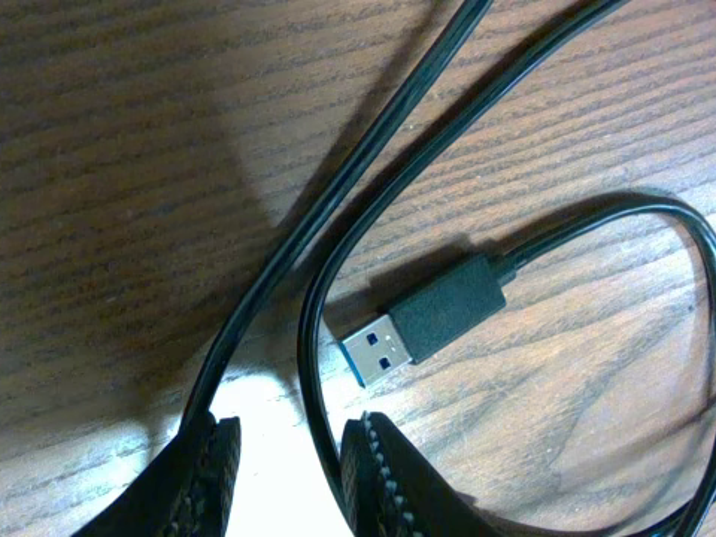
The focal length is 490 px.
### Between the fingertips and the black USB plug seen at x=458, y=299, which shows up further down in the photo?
the fingertips

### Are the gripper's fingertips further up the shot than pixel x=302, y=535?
yes

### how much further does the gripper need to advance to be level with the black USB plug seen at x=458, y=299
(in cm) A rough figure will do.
3

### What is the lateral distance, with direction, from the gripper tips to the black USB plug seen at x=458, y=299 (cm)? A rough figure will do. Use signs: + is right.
4

